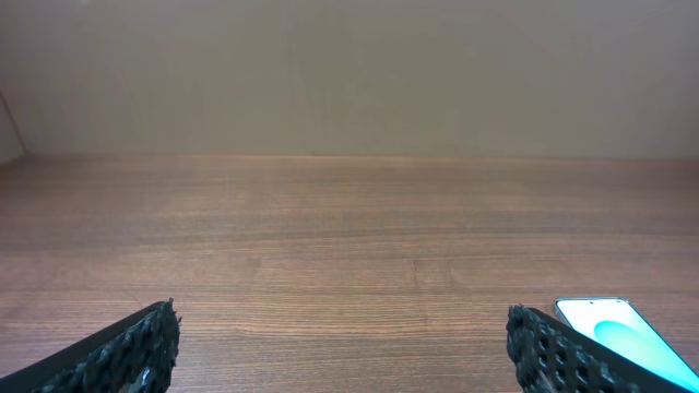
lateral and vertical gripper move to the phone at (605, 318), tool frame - Right 22.5 cm / down 16.0 cm.
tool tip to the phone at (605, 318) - 31.9 cm.
